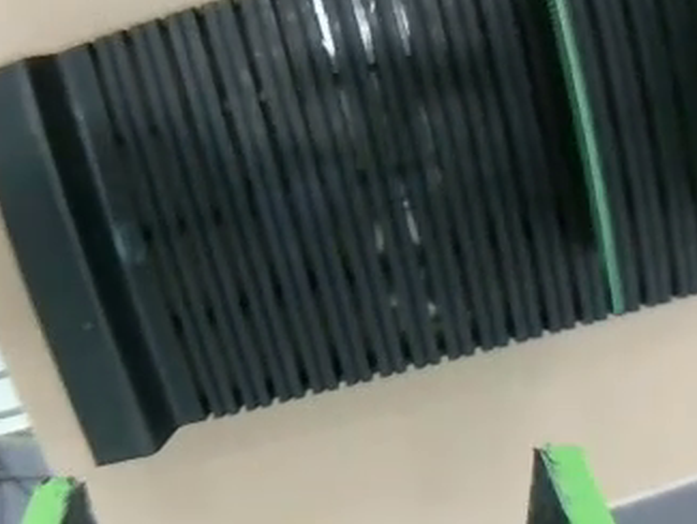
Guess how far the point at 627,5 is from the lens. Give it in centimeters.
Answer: Around 30.2 cm.
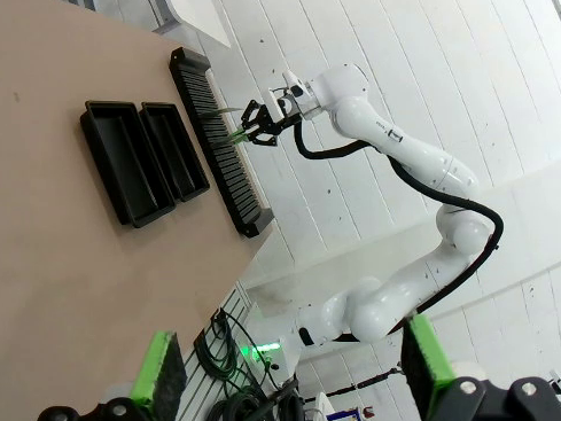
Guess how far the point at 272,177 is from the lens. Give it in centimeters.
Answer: Around 222.0 cm.
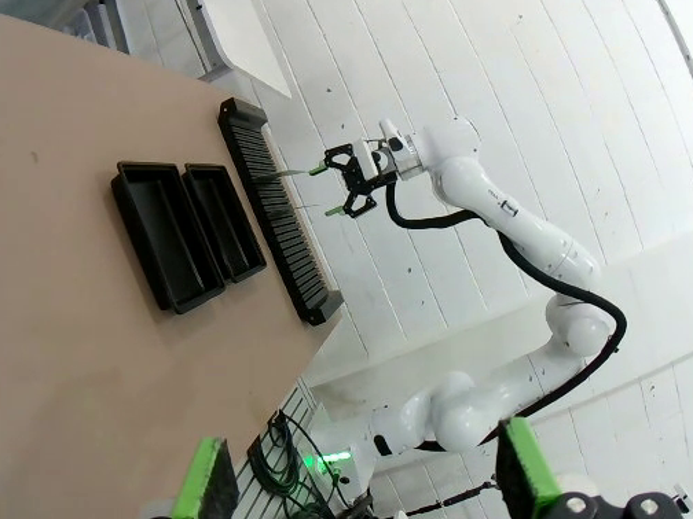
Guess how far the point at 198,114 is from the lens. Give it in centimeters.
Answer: Around 86.1 cm.
